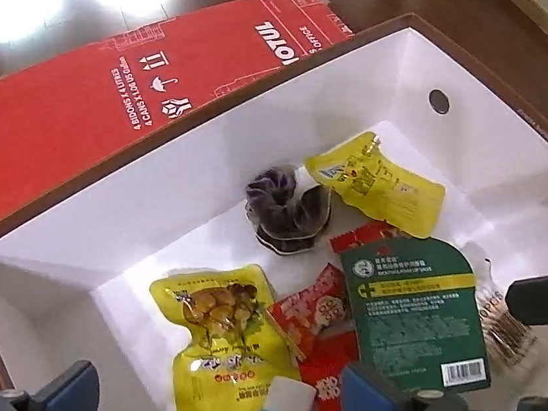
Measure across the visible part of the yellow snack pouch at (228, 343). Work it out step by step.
Physical span ≈ 6.5 cm
Opposite edges: (176, 355), (277, 332)
Span in pixels = √((277 - 176)² + (355 - 332)²) = 104 px
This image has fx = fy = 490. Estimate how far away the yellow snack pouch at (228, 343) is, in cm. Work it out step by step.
Distance = focal length · physical span / span in pixels = 490 · 6.5 / 104 = 30.6 cm
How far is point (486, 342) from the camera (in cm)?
28.1
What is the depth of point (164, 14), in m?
1.60
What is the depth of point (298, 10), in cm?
48.6
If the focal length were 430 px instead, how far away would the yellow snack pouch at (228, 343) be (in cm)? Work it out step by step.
Distance = focal length · physical span / span in pixels = 430 · 6.5 / 104 = 26.9 cm
